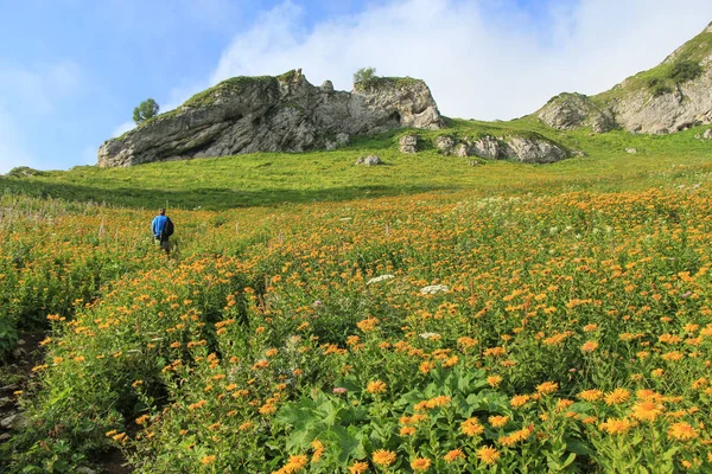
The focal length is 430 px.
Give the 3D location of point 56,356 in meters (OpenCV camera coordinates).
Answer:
(-3.74, 1.49, 5.38)

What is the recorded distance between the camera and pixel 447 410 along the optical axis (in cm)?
291

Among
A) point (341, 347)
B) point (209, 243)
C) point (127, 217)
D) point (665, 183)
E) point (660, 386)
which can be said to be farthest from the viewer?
point (127, 217)

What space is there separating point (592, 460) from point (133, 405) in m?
4.77

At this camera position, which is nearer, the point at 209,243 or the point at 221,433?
the point at 221,433

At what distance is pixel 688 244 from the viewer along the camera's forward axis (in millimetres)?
6328

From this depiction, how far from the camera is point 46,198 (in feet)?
75.9

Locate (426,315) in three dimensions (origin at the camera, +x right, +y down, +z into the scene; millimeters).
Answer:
(743, 831, 4539)

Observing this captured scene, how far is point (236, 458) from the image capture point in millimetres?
3291

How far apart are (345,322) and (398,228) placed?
6297 mm

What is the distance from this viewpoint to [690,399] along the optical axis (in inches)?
117

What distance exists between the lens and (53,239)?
440 inches

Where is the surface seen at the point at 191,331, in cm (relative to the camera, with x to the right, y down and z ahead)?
(-205, 118, 538)

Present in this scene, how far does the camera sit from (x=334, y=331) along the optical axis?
542cm

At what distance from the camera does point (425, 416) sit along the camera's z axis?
2.79m

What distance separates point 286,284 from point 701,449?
5.65m

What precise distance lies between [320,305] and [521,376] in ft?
9.45

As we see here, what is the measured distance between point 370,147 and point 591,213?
51465mm

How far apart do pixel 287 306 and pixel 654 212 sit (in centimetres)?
798

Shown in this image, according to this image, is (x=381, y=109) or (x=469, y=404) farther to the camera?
(x=381, y=109)

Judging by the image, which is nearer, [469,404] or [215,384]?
[469,404]

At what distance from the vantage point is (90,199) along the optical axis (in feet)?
80.8

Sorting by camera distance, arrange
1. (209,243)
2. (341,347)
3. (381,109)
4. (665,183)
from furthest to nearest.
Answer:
1. (381,109)
2. (665,183)
3. (209,243)
4. (341,347)
